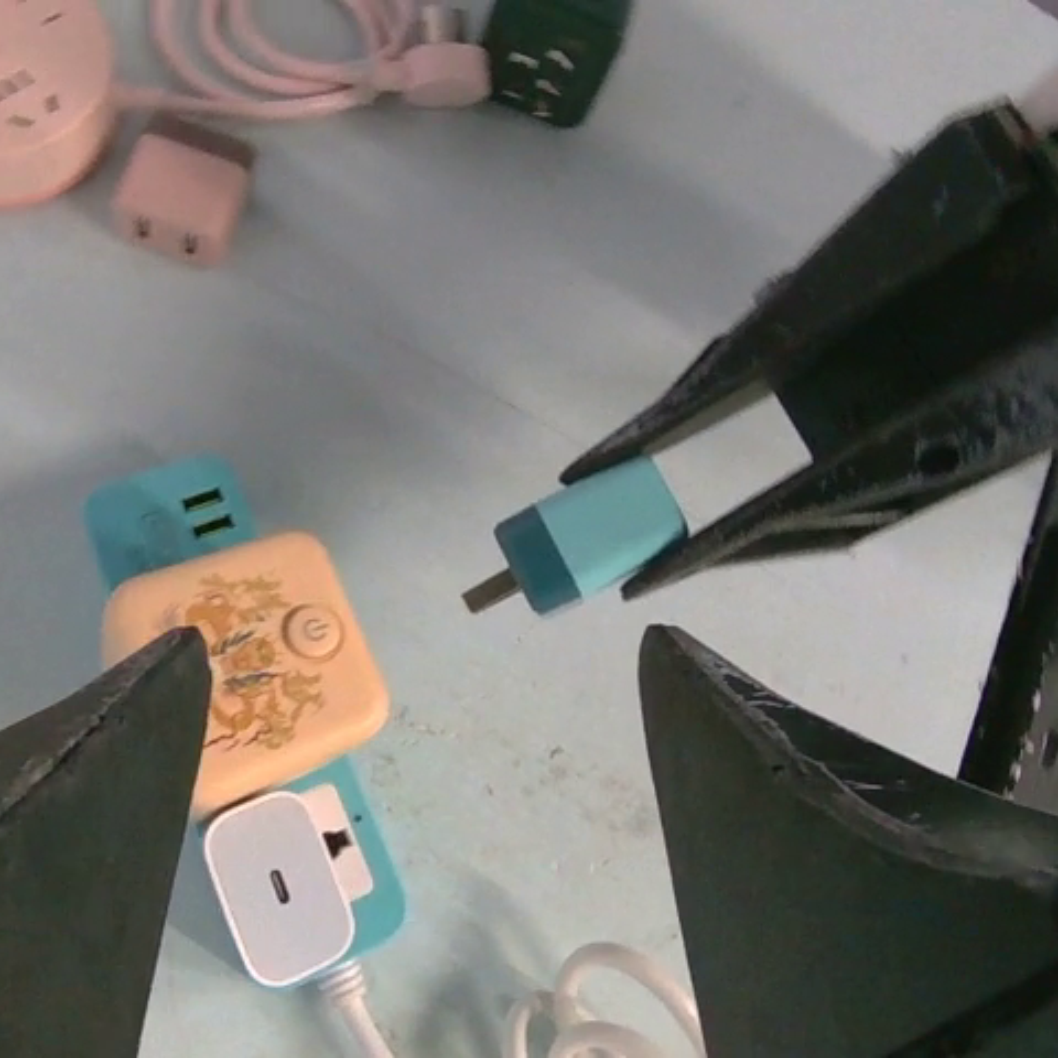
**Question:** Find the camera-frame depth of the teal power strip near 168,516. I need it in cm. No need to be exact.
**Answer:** 29

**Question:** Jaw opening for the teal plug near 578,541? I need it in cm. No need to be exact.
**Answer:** 3

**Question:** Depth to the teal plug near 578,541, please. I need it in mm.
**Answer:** 236

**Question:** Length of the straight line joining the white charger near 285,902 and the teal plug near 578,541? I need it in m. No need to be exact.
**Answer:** 0.11

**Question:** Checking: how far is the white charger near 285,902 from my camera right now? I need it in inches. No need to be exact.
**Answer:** 9

